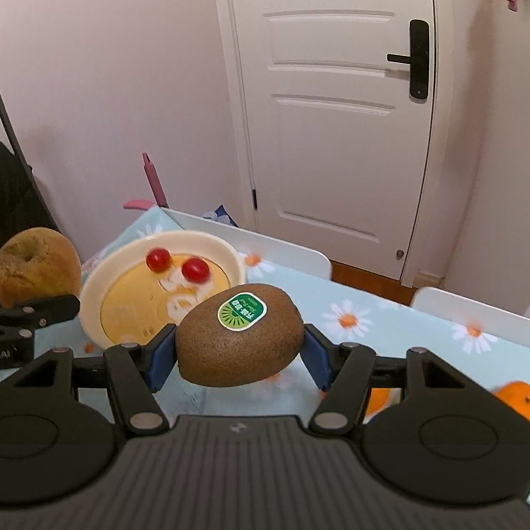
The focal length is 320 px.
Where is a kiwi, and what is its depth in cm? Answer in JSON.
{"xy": [217, 356], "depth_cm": 11.5}
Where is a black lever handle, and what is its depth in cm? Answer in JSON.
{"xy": [418, 29], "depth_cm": 66.6}
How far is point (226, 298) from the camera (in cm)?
13.1
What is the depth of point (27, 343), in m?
0.13
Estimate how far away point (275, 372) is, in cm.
12.2
